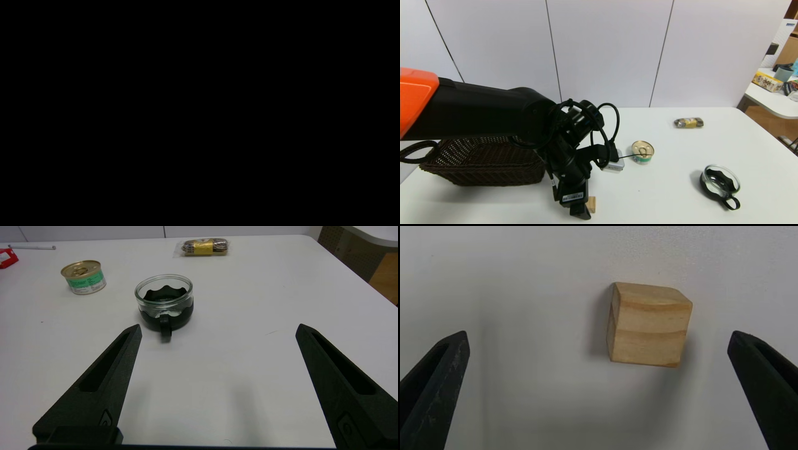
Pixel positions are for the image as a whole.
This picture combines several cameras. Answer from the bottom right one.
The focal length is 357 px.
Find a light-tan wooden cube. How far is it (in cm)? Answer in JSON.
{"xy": [649, 324], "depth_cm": 12.4}
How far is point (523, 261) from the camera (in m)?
0.14
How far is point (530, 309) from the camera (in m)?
0.15
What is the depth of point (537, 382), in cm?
15.9
